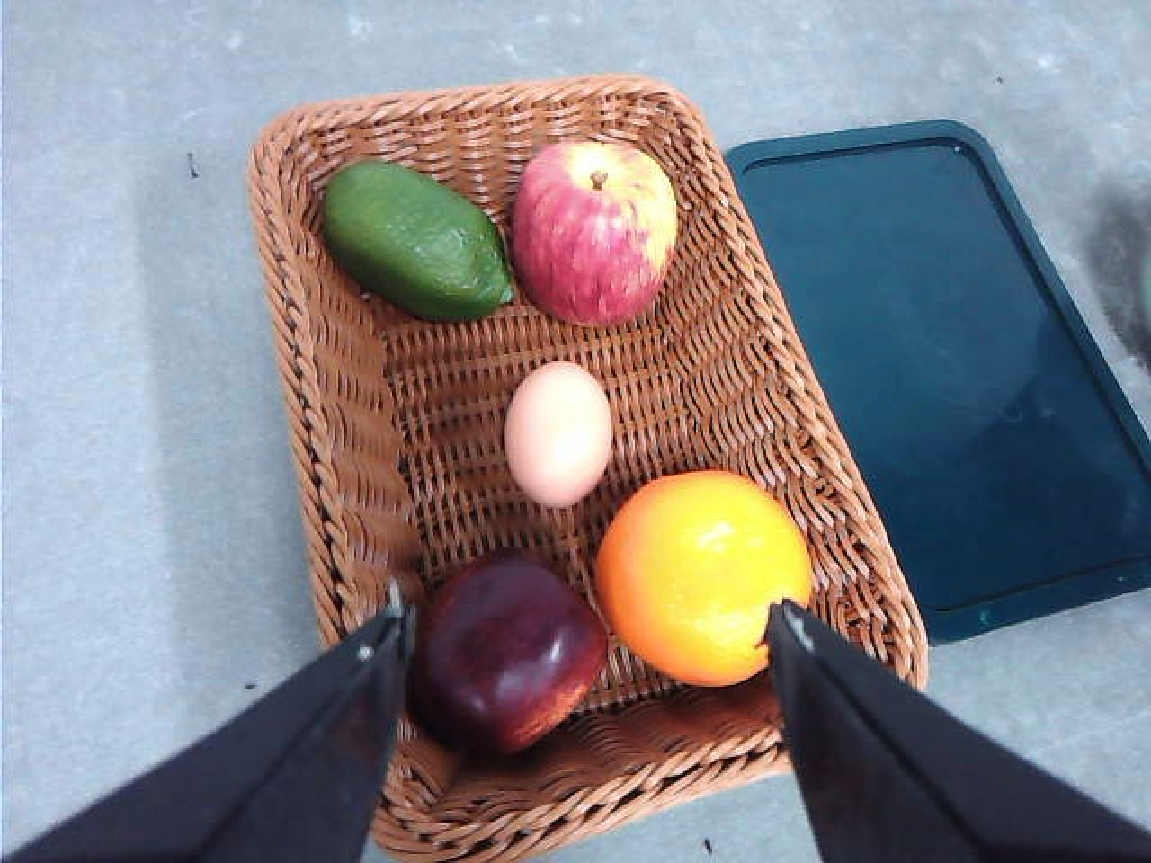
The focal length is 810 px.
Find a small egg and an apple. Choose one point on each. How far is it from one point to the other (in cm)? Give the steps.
Small egg: pixel (558, 427), depth ≈ 31.5 cm
Apple: pixel (594, 214), depth ≈ 31.9 cm
Offset in the image plane ≈ 8.4 cm
Depth offset = 31.9 - 31.5 = 0.4 cm
Straight-line distance = √(offset in the image plane² + depth offset²) = √(8.4² + 0.4²) = 8.4 cm
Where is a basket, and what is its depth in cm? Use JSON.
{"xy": [398, 396], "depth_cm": 35.3}
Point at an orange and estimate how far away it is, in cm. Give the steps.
Pixel: (702, 549)
Edge pixels: (645, 659), (758, 488)
Size in the image = √((758 - 645)² + (659 - 488)²) = 205 px
Real size ≈ 7.3 cm
Depth = focal length × real size / size in the image = 810 × 7.3 / 205 = 28.8 cm
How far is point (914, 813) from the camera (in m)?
0.080
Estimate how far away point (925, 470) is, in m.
0.382
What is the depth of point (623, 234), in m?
0.322
